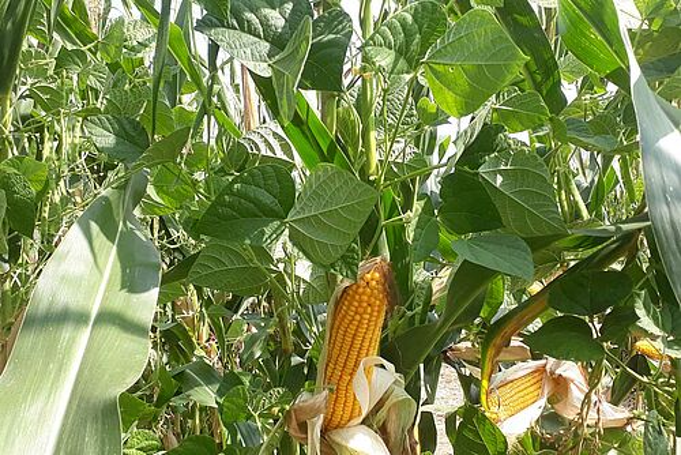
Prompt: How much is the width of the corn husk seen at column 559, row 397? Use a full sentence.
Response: The width of the corn husk seen at column 559, row 397 is 0.06 m.

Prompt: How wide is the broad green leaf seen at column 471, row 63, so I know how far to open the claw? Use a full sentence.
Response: The physical width of the broad green leaf seen at column 471, row 63 comes out to 0.07 m.

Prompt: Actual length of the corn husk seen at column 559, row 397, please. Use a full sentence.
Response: The length of the corn husk seen at column 559, row 397 is about 0.18 m.

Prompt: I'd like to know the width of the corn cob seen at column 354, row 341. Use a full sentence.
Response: The width of the corn cob seen at column 354, row 341 is 0.05 m.

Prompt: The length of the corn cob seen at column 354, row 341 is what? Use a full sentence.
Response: Measured along its longest side, the corn cob seen at column 354, row 341 is about 0.17 m.

